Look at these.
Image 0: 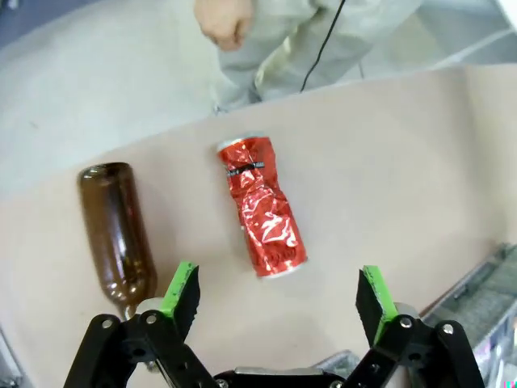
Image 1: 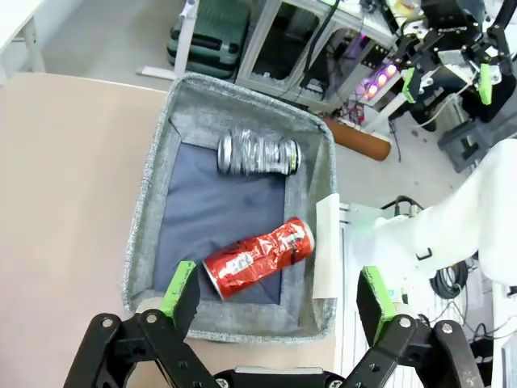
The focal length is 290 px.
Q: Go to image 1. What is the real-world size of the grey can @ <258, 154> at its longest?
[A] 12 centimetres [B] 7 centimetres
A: A
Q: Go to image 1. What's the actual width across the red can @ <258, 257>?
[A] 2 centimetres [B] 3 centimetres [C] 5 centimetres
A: C
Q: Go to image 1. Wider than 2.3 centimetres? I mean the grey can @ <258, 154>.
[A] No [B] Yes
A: B
